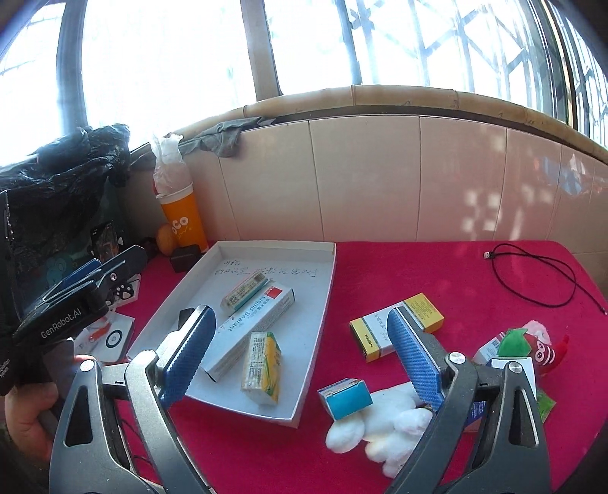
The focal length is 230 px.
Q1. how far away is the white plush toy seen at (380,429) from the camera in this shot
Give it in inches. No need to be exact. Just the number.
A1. 6

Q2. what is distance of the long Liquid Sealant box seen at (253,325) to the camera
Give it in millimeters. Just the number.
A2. 291

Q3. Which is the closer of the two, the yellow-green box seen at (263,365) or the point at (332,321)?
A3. yellow-green box seen at (263,365)

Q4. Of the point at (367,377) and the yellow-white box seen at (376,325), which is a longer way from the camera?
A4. yellow-white box seen at (376,325)

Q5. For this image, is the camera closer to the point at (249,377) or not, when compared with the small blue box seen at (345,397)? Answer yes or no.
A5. no

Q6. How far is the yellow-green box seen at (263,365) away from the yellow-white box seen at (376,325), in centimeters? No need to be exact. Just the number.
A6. 14

